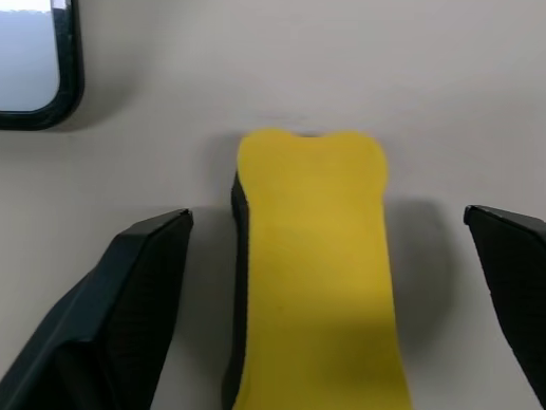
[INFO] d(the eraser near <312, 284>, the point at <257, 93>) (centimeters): 5.4
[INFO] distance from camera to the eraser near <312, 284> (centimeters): 8.7
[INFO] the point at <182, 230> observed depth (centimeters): 8.6
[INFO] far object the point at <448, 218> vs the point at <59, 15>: point at <448, 218>
